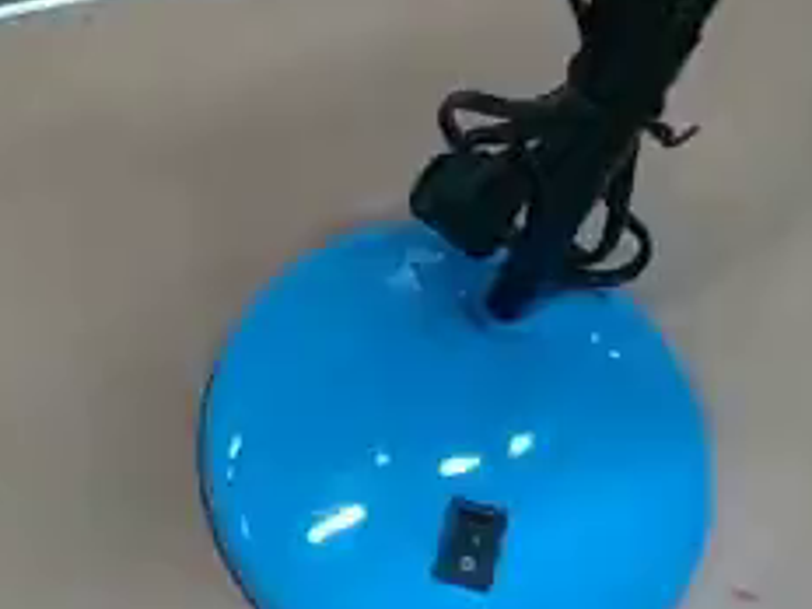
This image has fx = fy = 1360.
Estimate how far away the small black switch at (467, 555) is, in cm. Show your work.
Actual size ≈ 2.0 cm
Edge pixels: (460, 587), (480, 505)
Size in the image = √((480 − 460)² + (587 − 505)²) = 84 px
Distance from the camera = focal length × actual size / size in the image = 1360 × 2.0 / 84 = 32.4 cm
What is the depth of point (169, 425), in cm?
36.0
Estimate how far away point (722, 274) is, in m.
0.410
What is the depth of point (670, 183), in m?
0.418
